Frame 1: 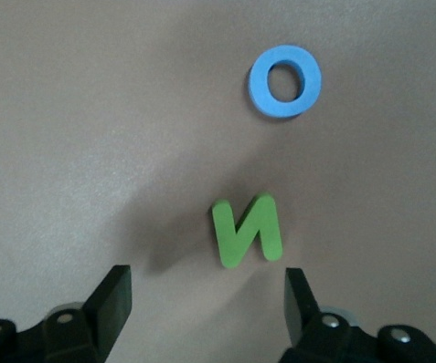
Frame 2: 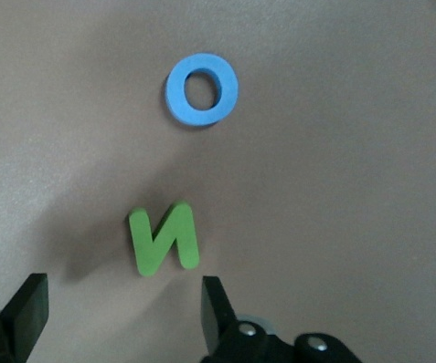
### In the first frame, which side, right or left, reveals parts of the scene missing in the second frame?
Left

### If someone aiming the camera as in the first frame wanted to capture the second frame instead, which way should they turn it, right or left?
Right

